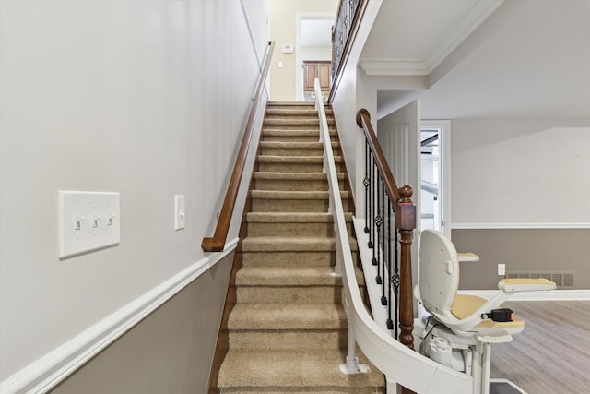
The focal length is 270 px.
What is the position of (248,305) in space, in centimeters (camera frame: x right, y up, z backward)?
(-31, -73, -185)

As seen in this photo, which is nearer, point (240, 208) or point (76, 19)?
point (76, 19)

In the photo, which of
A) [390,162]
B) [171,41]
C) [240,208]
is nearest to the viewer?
[171,41]

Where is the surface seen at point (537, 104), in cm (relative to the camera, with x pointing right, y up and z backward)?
(263, 100, -296)

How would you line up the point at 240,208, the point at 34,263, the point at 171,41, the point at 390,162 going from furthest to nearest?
the point at 390,162 > the point at 240,208 > the point at 171,41 > the point at 34,263

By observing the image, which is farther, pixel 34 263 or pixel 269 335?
pixel 269 335

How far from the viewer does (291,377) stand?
4.77 feet

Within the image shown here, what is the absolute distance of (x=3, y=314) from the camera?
41 cm

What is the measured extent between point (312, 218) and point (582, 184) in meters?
3.79

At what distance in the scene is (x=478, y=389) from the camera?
1.13m

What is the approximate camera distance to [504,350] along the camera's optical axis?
7.51 feet

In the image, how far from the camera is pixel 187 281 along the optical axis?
1.07m

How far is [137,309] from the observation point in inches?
28.9

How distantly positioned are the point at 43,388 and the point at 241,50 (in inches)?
95.6

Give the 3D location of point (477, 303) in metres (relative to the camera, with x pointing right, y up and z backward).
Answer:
(0.97, -0.56, -1.45)

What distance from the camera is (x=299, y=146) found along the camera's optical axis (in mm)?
3240

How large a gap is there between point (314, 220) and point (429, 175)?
453cm

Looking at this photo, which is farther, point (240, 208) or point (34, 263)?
point (240, 208)

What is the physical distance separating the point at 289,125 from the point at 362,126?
1.87 meters

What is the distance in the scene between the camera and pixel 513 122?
356cm

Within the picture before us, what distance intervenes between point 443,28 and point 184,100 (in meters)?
1.72

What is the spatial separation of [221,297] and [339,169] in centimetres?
185

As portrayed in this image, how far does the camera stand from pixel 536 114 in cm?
334
